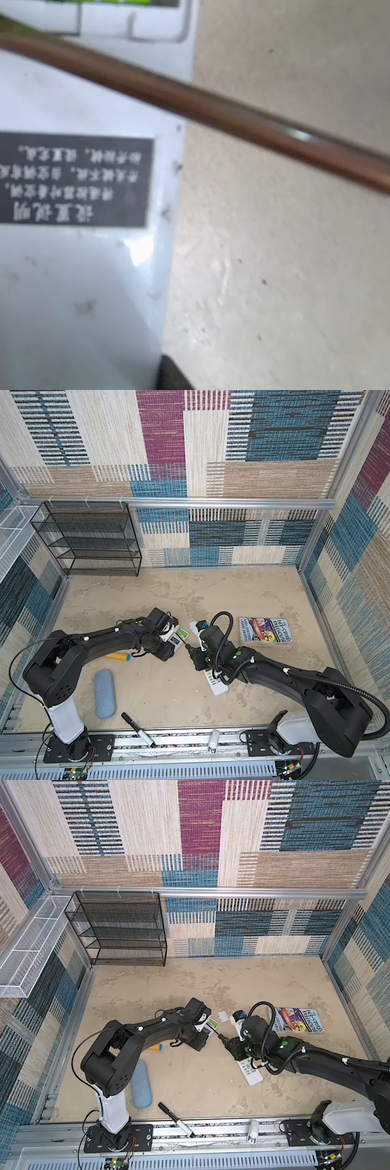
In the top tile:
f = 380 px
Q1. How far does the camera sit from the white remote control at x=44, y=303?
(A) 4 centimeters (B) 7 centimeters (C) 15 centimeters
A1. (B)

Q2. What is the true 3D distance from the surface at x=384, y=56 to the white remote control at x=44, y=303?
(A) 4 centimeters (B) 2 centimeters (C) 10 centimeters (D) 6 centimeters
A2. (C)

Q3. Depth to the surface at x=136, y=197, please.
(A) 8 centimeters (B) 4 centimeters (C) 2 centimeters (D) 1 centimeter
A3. (A)

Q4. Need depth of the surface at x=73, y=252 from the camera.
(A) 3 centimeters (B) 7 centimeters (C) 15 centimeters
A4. (B)

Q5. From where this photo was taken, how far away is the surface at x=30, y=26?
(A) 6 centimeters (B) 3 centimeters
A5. (A)

